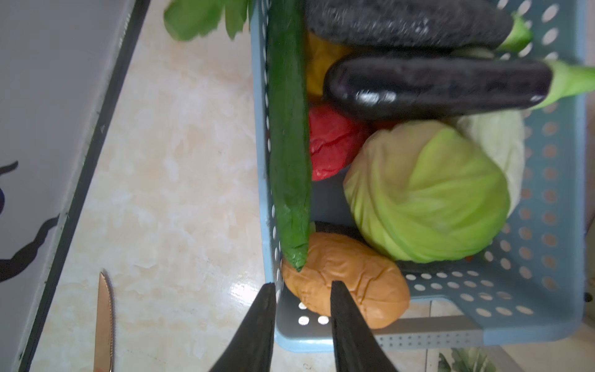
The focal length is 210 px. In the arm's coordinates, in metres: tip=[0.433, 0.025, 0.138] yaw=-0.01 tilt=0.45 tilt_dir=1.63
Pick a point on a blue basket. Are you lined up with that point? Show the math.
Blue basket: pixel (531, 283)
Where the gripper would land: (300, 262)
Gap right in the image: about 0.179 m
Gap up in the image: about -0.028 m
Image right, in the arm's axes = (cos(yaw), sin(yaw)) = (cos(-0.01), sin(-0.01)) = (1.000, -0.010)
Image up, in the arm's axes = (-sin(yaw), cos(yaw)) = (0.010, 1.000)
Move = gap right * image right + gap up * image up = 0.179 * (1.000, -0.010) + (-0.028) * (0.010, 1.000) = (0.179, -0.030) m
Target = tip + move = (0.433, 0.025) + (0.179, -0.030) = (0.612, -0.005) m
Distance to move = sqrt(0.179^2 + (-0.030)^2) = 0.181 m
Lined up (within 0.02 m)? 0.181 >= 0.02, so no
